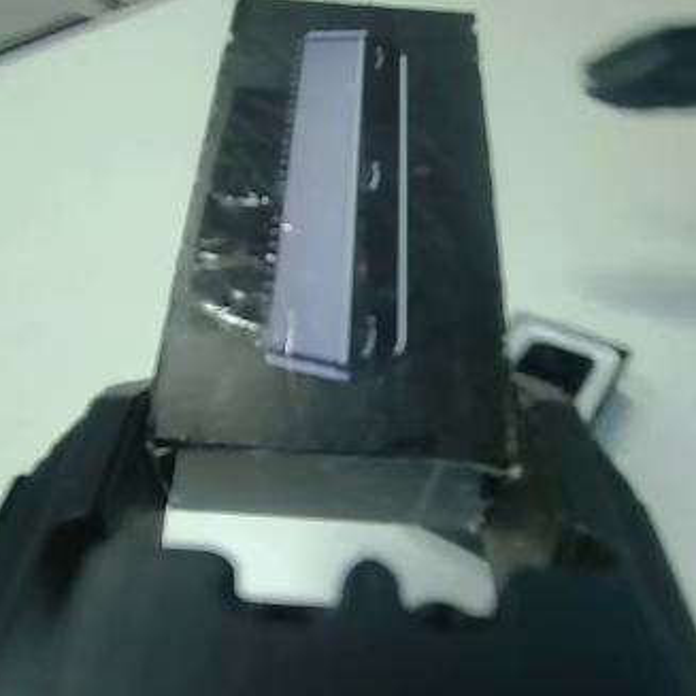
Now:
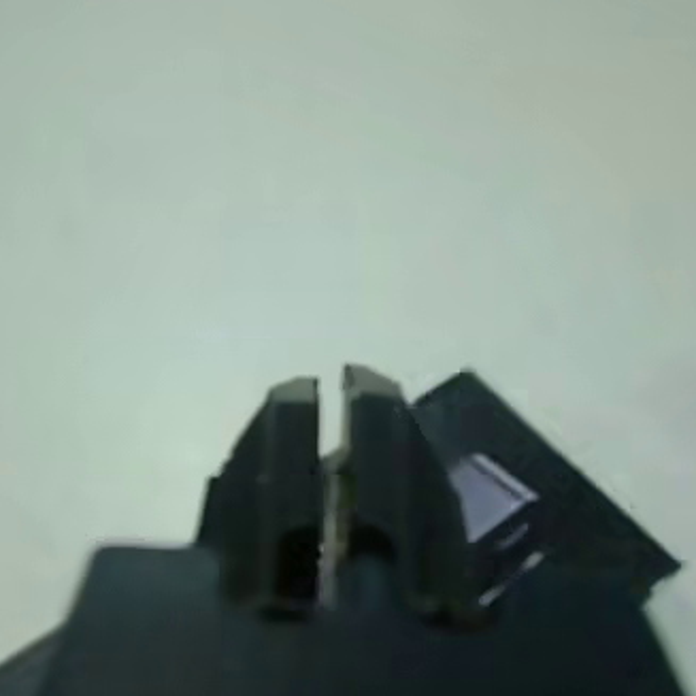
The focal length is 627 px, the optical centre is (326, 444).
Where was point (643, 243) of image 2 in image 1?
[568, 212]
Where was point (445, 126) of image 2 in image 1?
hidden
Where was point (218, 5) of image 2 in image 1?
hidden
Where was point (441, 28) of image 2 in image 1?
hidden
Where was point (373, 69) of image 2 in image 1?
hidden
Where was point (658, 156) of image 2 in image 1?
[554, 158]
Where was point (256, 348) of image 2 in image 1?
hidden
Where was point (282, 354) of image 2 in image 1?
hidden
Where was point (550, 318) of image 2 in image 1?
[538, 266]
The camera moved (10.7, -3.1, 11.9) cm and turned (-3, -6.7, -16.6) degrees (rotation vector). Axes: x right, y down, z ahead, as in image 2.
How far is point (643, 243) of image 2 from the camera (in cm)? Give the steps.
Match in image 1: (568, 212)
Lens distortion: small
Without the rotation = (568, 212) rotated by (3, 6.7, 16.6) degrees = (729, 256)
Parallax in x = 729 - 643 = 86 px
Pixels from centre = 729 - 326 = 403 px
Depth = (focal length * move right - pixels from centre * move ahead) / parallax = (627 * 10.7 - 403 * 11.9) / 86 = (6708.9 - 4795.7) / 86 = 1913.2 / 86 = 22.2 cm
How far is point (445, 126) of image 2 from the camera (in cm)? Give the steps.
Match in image 1: hidden, so can't triangulate
Estimated depth ~ 26.7 cm
